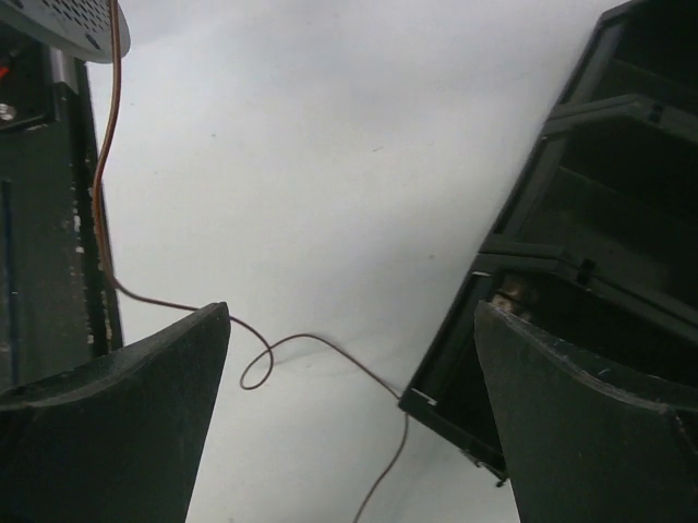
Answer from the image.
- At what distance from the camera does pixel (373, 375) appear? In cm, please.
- Pixel (373, 375) is at a depth of 31.1cm.
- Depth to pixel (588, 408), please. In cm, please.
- From the lens, pixel (588, 408) is about 7.8cm away.
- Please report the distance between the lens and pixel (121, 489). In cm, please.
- Along the camera's viewing axis, pixel (121, 489) is 8.2cm out.
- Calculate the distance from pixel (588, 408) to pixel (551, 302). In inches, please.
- A straight line from pixel (588, 408) to pixel (551, 302) would be 8.9in long.
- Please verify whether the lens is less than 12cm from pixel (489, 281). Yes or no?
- no
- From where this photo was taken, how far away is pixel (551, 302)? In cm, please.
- Pixel (551, 302) has a depth from the camera of 28.4cm.
